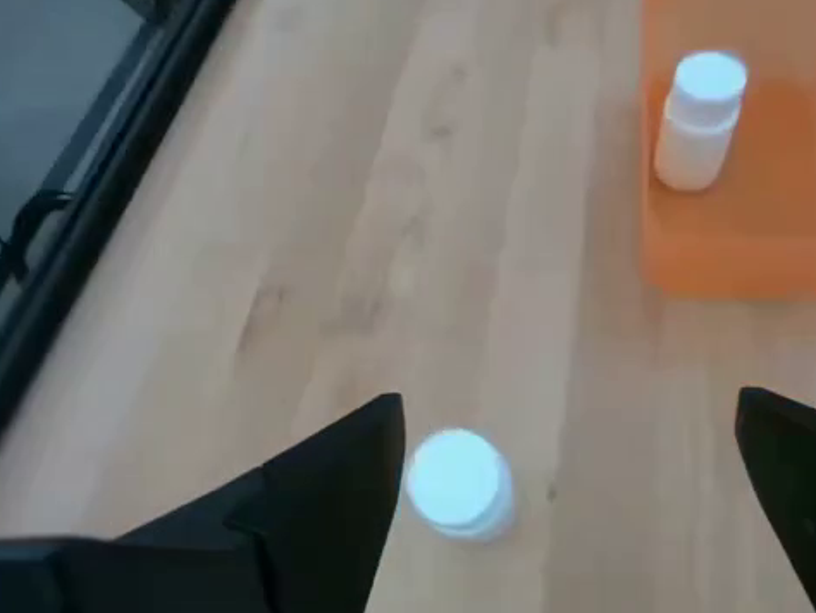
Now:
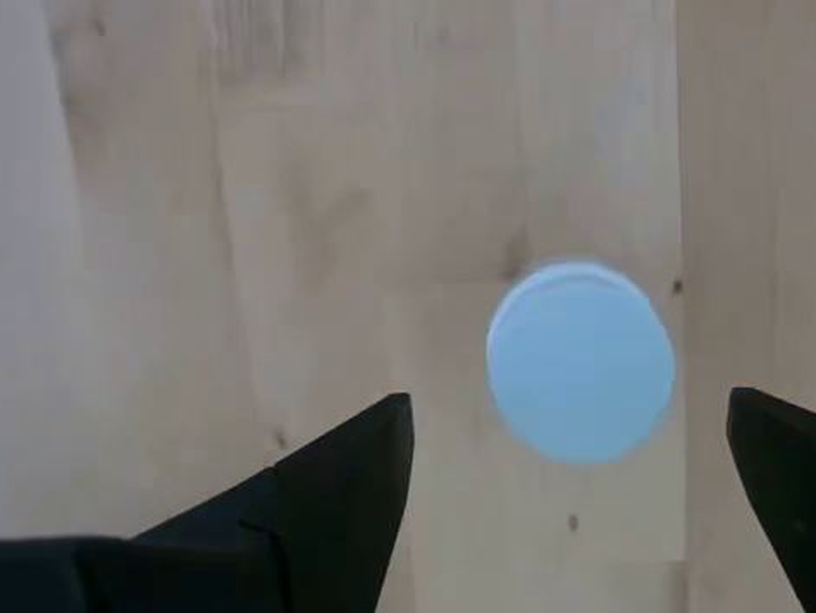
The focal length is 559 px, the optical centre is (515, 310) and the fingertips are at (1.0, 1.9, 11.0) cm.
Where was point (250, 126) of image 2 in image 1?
[337, 352]
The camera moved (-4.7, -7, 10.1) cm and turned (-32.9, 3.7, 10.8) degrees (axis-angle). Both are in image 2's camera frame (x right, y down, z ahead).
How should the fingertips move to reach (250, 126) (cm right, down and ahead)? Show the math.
Same point in image 1: (337, 352)
Lens distortion: small
Corrected for the turn = (337, 352) rotated by (32.9, -3.7, -10.8) degrees = (251, 49)
Parallax in y = 49 − 126 = -77 px
Pixels from centre = 49 − 310 = -261 px
Depth = (focal length × move down − pixels from centre × move ahead) / parallax = (559 × (-7) − (-261) × 10.1) / (-77) = (-3913 − (-2636.1)) / (-77) = -1276.9 / (-77) = 16.6 cm
Right of the camera = (x − centre x) × depth / focal length = (250 − 515) × 16.6 / 559 = -7.9 cm
Down from the camera = (y − centre y) × depth / focal length = (126 − 310) × 16.6 / 559 = -5.5 cm
From the fingertips = (right, down, depth) − fingertips = (-7.9, -5.5, 16.6) − (1.0, 1.9, 11.0) = (-8.9, -7.4, 5.6) cm
Between the fingers? no
